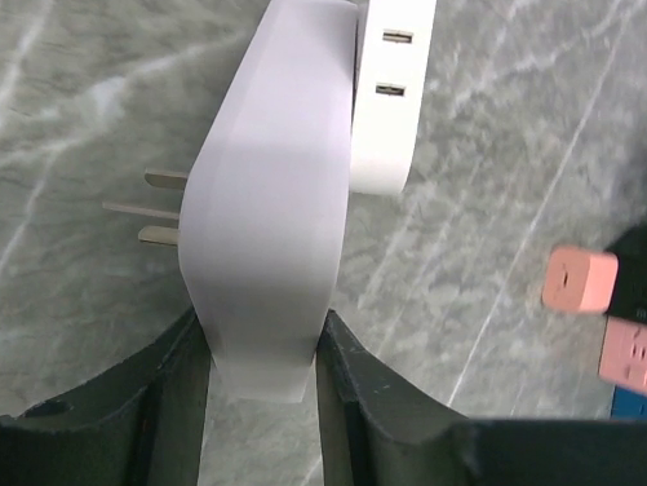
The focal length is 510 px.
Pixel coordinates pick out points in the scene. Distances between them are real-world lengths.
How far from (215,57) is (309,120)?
0.094m

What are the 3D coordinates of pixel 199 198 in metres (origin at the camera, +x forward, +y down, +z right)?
(0.092, -0.008, -0.023)

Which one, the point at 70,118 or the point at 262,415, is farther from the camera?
the point at 262,415

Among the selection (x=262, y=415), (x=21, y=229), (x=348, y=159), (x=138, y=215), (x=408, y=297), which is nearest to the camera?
(x=348, y=159)

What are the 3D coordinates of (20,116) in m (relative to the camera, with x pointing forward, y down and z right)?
(0.149, -0.039, -0.093)

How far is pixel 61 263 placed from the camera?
164 mm

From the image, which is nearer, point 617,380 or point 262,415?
point 262,415

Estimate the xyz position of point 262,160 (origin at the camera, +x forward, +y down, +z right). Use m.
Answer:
(0.097, -0.016, -0.012)

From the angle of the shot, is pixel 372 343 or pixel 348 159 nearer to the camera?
pixel 348 159

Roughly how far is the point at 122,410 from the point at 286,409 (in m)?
0.174

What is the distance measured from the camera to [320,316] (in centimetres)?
11.2

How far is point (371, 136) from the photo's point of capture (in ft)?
0.416

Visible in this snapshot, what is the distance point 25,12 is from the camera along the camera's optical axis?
146 mm

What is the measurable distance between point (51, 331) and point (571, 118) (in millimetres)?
331

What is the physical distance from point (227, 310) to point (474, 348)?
246 millimetres

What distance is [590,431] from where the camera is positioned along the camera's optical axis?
0.034 m

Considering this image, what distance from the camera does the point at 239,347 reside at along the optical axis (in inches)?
5.09

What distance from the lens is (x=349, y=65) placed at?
0.131 meters

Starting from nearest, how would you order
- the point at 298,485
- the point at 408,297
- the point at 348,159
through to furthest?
the point at 348,159
the point at 298,485
the point at 408,297

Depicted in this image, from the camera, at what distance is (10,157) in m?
0.149

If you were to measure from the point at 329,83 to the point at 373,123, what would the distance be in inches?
0.57

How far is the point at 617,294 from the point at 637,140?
12.0cm

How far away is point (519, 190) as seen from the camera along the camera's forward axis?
12.63 inches
